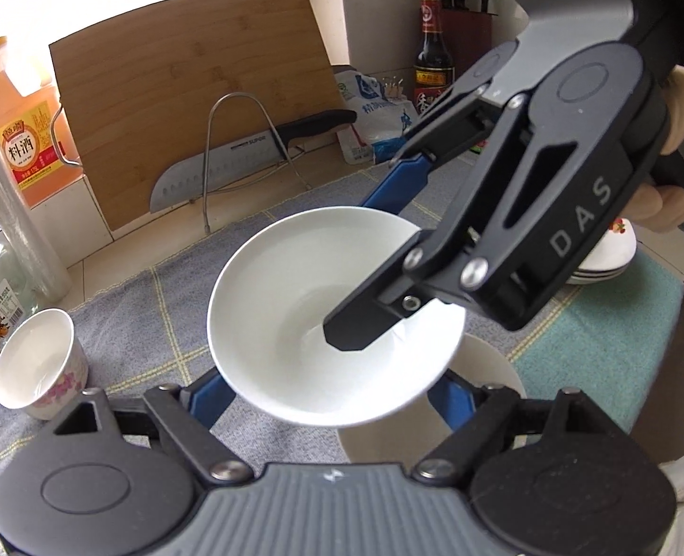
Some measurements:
Prompt: Along the viewing direction, how far away is pixel 58,362?
[1] 81.0 centimeters
[2] 46.6 centimeters
[3] 26.8 centimeters
[4] 140.7 centimeters
Response: 3

Prompt: How far is pixel 166,327 from where the picture was taken?
[1] 30.5 centimeters
[2] 21.6 centimeters
[3] 15.3 centimeters
Response: 1

Prompt: Which one is closer to the lens, pixel 79,136 or pixel 450,268, in this image?
[1] pixel 450,268
[2] pixel 79,136
Response: 1

Prompt: Tell me the distance between the camera and pixel 92,92.
[1] 28.1 centimeters
[2] 55.3 centimeters
[3] 14.3 centimeters
[4] 7.3 centimeters
Response: 1

Prompt: Estimate the camera's range to pixel 620,250.
[1] 14.1 centimeters
[2] 54.8 centimeters
[3] 108.1 centimeters
[4] 27.8 centimeters
Response: 4

